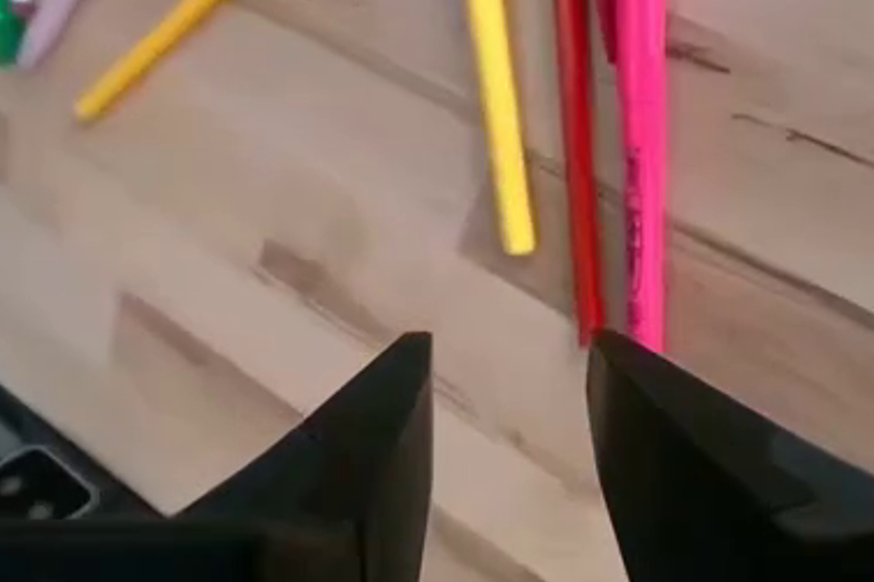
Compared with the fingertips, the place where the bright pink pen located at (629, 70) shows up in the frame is higher.
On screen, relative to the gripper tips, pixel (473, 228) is higher.
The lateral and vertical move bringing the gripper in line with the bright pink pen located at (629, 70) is 3cm to the right and 3cm up.
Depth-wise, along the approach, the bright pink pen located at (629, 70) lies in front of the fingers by 9cm.
